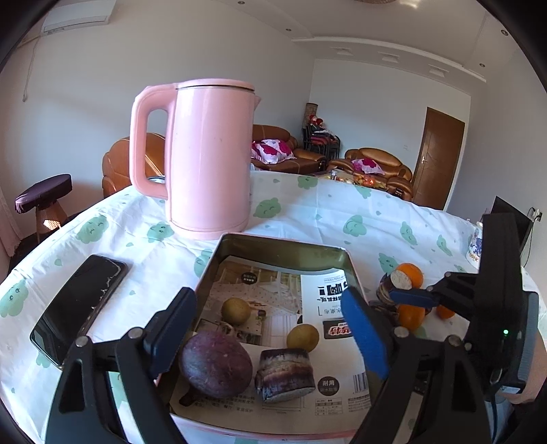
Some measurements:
i need the depth for the pink tin box at (284, 244)
[A] 0.473 m
[B] 0.125 m
[C] 0.243 m
[D] 0.920 m
=> [C] 0.243 m
is the spot at (341, 211) nearer to camera compared to the purple passion fruit at (215, 364)
[A] Yes
[B] No
=> [B] No
Work out how far the tall pink kettle at (209, 157) is from the camera's viewpoint.
[A] 0.172 m
[B] 0.256 m
[C] 0.116 m
=> [B] 0.256 m
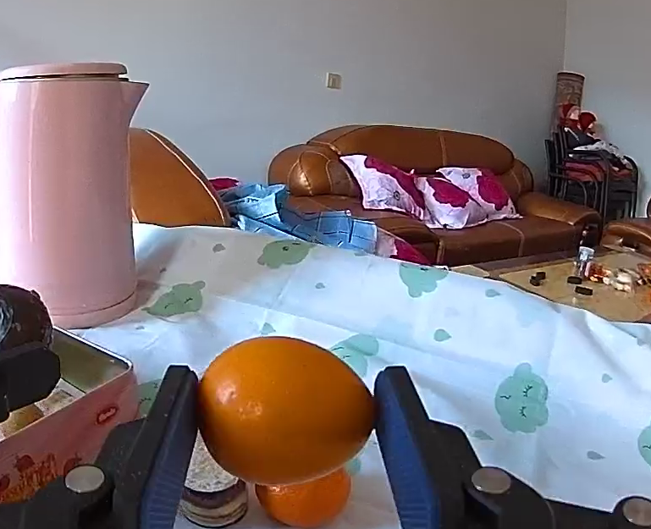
i need the depth for the smaller orange at (307, 496)
[A] 0.230 m
[B] 0.060 m
[C] 0.118 m
[D] 0.031 m
=> [A] 0.230 m
is the pink kettle at (61, 186) nearer to camera compared to the small jar at (214, 496)
[A] No
[B] Yes
=> [A] No
Work out how far the spot at (397, 96) is from the camera's viewpoint.
[A] 6.132 m
[B] 3.250 m
[C] 21.835 m
[D] 11.571 m
=> [B] 3.250 m
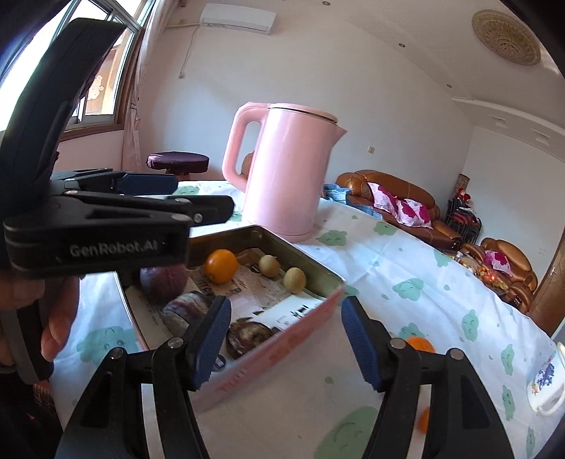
i need the depth for the pink kettle at (286, 170)
[A] 0.653 m
[B] 0.330 m
=> [B] 0.330 m
is the pink metal tray at (300, 325) nearer to camera compared to the spot at (273, 429)
[A] Yes
[B] No
=> [B] No
Work out how far the purple round fruit at (163, 279) is from the camera's viewpoint.
[A] 0.167 m
[B] 0.294 m
=> [A] 0.167 m
